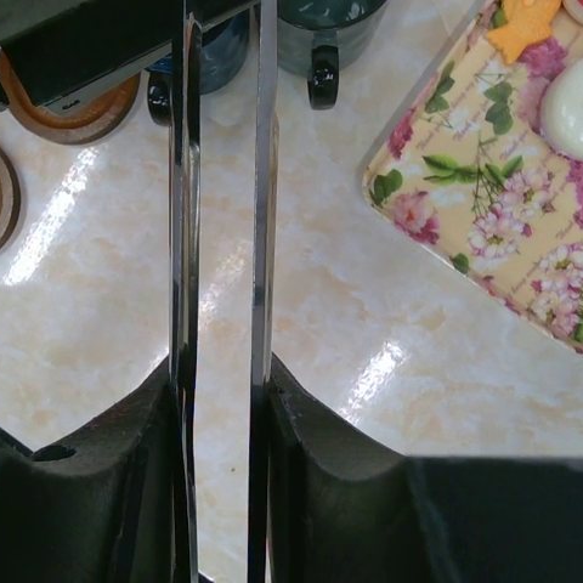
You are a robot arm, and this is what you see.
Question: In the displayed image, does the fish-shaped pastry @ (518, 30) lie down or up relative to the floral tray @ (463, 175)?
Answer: Up

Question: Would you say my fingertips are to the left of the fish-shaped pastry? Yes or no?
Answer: Yes

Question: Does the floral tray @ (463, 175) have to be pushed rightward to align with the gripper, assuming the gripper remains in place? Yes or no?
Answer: No

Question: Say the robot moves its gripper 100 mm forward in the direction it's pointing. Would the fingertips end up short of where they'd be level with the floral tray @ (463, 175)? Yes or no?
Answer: Yes

